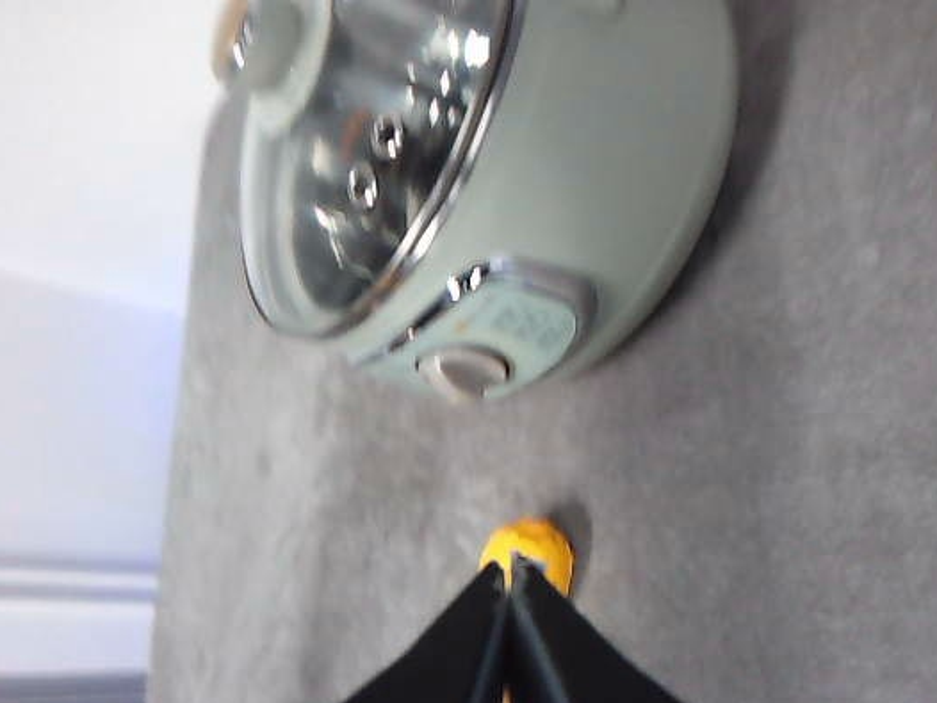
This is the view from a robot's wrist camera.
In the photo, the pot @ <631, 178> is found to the right of the gripper.
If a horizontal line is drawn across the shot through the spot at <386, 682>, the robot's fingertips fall above it.
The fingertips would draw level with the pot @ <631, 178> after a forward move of 208mm.
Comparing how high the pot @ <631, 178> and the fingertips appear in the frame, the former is higher.
